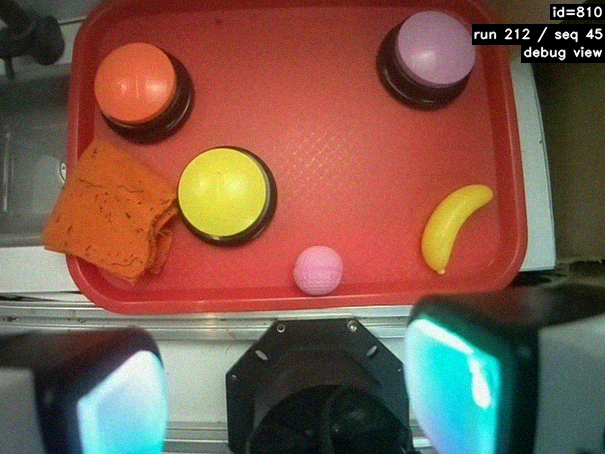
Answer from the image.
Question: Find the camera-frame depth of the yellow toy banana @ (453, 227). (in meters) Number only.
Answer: 0.271

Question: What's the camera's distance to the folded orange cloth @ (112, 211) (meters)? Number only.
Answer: 0.245

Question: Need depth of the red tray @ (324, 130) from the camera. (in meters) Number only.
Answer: 0.293

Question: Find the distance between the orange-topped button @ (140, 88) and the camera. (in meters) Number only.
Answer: 0.250

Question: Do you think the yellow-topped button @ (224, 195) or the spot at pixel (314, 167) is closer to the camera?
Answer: yellow-topped button @ (224, 195)

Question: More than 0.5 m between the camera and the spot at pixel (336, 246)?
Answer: no

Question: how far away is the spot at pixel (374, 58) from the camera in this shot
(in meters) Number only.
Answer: 0.301

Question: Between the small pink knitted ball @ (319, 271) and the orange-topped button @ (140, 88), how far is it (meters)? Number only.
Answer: 0.207

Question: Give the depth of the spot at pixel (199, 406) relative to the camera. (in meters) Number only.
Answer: 0.272

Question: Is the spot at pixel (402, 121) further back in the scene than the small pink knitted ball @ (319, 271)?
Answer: yes

